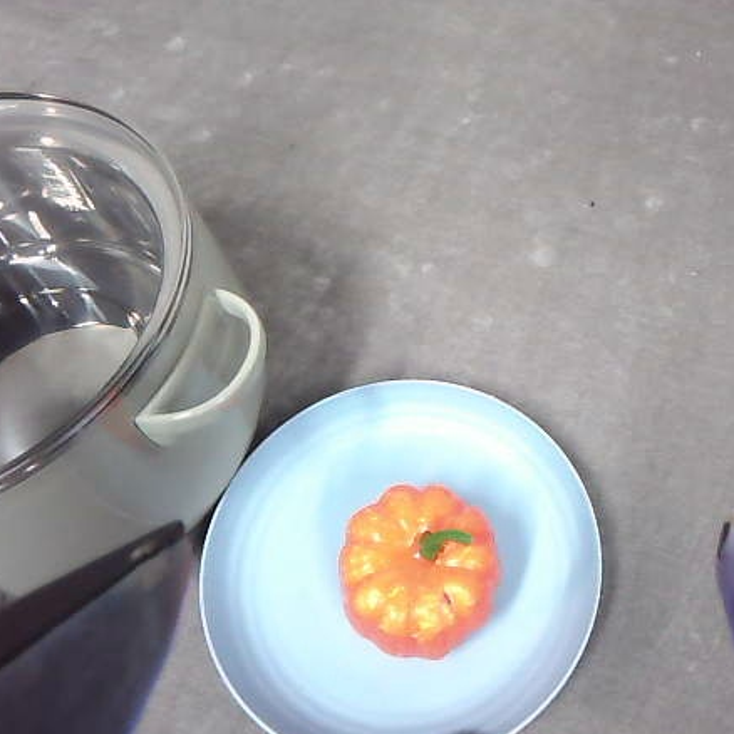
Question: In the camera's view, which direction should the gripper travel to reach the lid at (47, 232), right or left?
Answer: Left

Question: Which direction, as seen by the camera, would carry the orange pumpkin at (419, 565) toward the lid at (47, 232) rather than away from it: left or right?
Answer: Left

Question: From the point of view of a person staring straight into this camera, is the pot at (87, 341) toward their left or right?
Answer: Right

